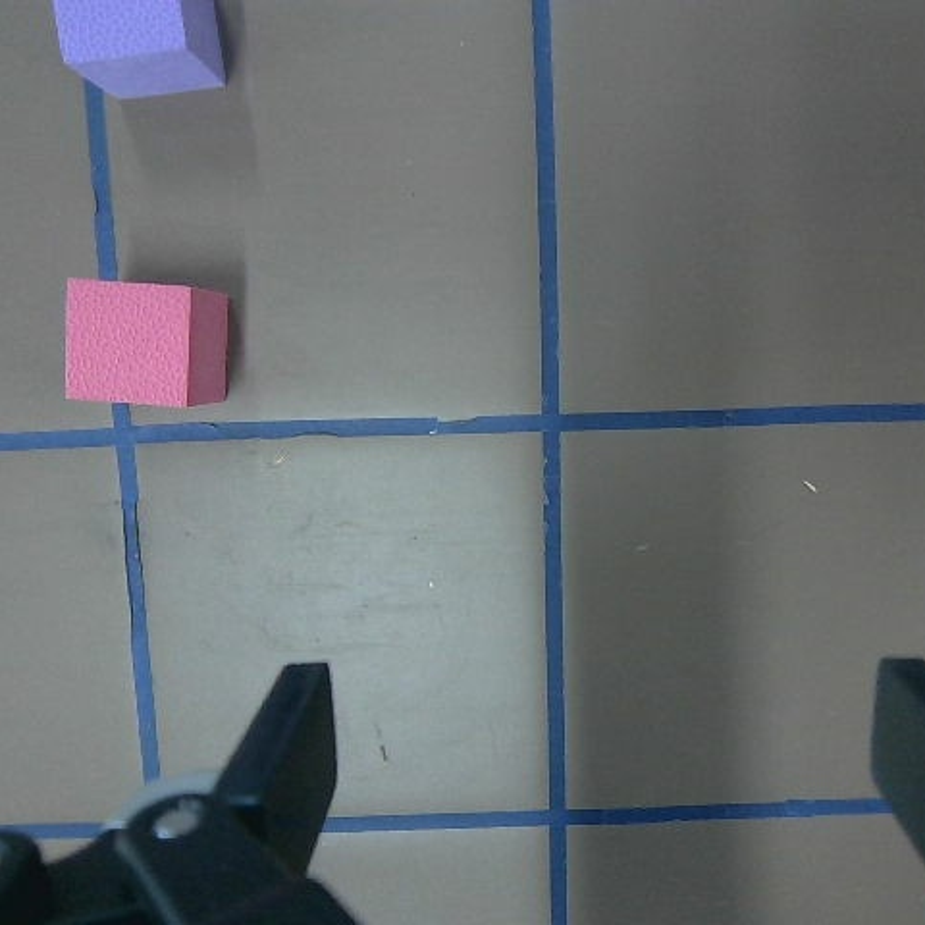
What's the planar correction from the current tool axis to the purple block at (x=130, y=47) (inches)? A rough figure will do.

8 inches left, then 7 inches up

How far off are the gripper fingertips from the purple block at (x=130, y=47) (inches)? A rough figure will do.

~16 inches

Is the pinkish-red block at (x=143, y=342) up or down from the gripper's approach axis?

up

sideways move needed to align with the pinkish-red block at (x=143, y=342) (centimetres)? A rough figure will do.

21 centimetres left

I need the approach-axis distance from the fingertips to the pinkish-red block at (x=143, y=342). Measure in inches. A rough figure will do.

~11 inches

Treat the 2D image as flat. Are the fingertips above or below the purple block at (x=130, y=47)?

below

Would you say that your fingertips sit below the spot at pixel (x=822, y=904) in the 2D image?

no

